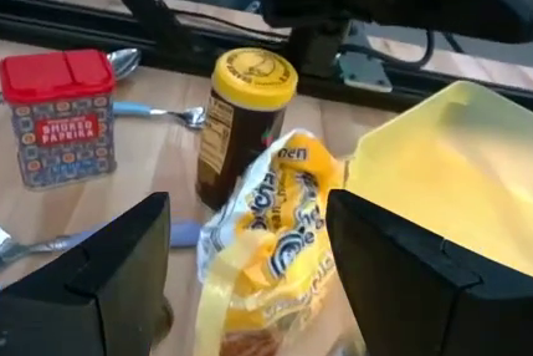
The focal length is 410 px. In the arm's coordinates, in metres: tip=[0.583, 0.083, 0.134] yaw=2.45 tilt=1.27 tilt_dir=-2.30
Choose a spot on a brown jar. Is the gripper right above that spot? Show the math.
Brown jar: pixel (246, 123)
Where the gripper would land: below the image
Error right in the image ≈ 0.010 m
Error up in the image ≈ 0.117 m
Image right, in the arm's axes = (cos(yaw), sin(yaw)) = (cos(2.45), sin(2.45)) = (-0.770, 0.638)
Image up, in the arm's axes = (-sin(yaw), cos(yaw)) = (-0.638, -0.770)
Move = error right * image right + error up * image up = 0.010 * (-0.770, 0.638) + 0.117 * (-0.638, -0.770) = (-0.082, -0.084) m
Target = tip + move = (0.583, 0.083) + (-0.082, -0.084) = (0.501, -0.001) m
Distance to move = sqrt((-0.082)^2 + (-0.084)^2) = 0.117 m
Lined up (within 0.02 m)? 0.117 >= 0.02, so no
